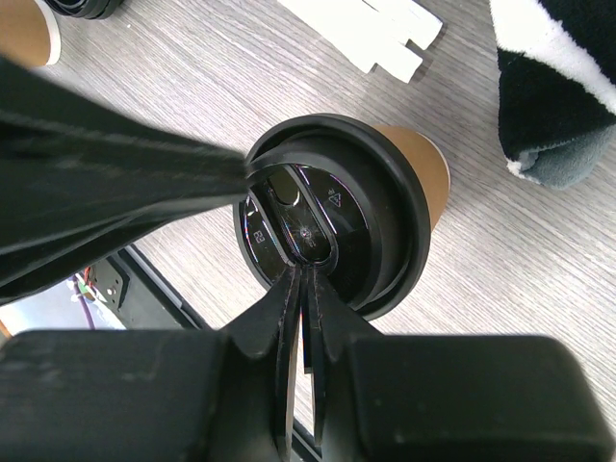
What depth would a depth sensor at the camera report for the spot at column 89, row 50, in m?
0.361 m
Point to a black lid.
column 380, row 192
